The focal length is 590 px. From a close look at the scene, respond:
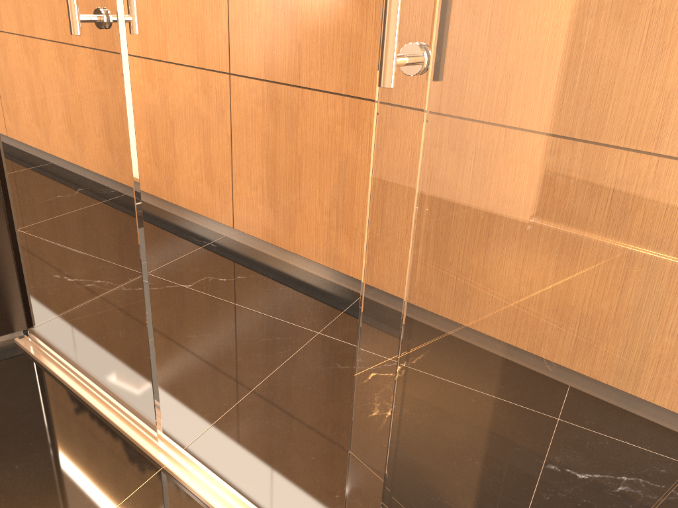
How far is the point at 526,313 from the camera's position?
849mm

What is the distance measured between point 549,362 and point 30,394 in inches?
73.1

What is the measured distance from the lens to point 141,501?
1.65 meters

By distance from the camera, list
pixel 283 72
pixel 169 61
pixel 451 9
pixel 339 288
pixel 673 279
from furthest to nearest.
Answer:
1. pixel 169 61
2. pixel 339 288
3. pixel 283 72
4. pixel 451 9
5. pixel 673 279

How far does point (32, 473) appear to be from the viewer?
172 cm

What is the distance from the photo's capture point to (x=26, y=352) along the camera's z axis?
7.45 feet

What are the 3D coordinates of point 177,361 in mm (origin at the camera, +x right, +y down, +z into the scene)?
(-626, 416, 2270)

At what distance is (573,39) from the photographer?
0.70 m

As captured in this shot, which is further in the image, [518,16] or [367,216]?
[367,216]

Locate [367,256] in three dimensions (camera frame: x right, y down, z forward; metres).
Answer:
(0.05, 0.00, 1.05)

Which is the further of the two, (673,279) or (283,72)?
(283,72)

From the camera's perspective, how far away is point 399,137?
0.94 metres

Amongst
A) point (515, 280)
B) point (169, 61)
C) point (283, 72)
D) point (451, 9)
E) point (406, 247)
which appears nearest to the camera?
point (451, 9)

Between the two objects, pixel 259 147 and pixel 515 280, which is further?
pixel 259 147

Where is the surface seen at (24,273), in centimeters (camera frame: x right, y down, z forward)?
(-116, 7, 216)

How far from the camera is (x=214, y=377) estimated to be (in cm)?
219

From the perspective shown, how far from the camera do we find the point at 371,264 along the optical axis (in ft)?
3.46

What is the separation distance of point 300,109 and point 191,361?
1223mm

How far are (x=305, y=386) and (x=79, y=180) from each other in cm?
105

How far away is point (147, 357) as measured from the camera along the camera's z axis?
1.72 meters

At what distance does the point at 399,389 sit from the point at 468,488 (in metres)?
0.20

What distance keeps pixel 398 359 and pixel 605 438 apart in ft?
1.15

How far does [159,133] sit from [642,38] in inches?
125
